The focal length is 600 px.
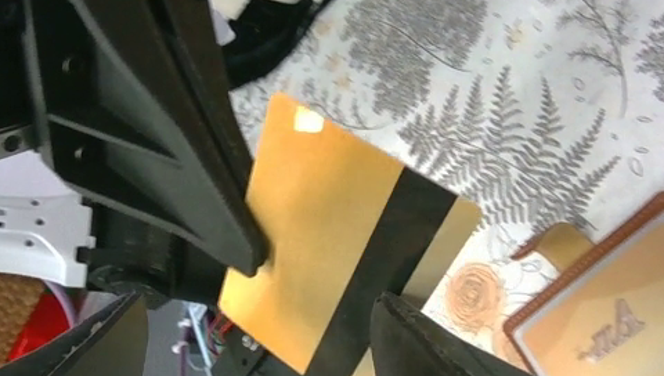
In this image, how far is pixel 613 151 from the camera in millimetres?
315

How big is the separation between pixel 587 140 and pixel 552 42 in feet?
0.222

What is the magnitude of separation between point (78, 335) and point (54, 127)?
94mm

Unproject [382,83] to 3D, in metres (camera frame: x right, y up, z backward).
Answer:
(0.036, 0.078, -0.466)

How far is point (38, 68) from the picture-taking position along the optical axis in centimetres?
16.5

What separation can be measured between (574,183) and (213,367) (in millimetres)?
357

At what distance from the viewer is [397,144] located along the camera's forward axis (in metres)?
0.435

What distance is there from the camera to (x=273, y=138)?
0.472 feet

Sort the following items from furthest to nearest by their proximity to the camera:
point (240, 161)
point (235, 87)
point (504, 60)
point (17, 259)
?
point (235, 87) > point (17, 259) > point (504, 60) > point (240, 161)

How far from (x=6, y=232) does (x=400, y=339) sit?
1.279ft

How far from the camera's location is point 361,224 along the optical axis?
13.9 centimetres

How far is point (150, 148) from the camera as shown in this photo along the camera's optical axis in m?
0.167

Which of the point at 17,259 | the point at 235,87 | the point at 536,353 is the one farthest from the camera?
the point at 235,87

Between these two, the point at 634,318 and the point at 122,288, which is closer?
the point at 634,318

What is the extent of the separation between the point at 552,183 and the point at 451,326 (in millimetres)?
99

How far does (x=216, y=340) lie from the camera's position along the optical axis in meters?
0.547

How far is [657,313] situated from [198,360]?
414 mm

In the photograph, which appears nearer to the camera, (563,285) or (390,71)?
(563,285)

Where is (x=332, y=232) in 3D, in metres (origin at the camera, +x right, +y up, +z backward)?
(0.000, -0.011, -0.145)

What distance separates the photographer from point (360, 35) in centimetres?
50.7

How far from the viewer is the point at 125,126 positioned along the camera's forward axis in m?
0.173

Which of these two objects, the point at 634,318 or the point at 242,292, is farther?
the point at 634,318

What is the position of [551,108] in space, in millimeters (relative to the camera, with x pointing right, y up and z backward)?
(119, 43, -348)
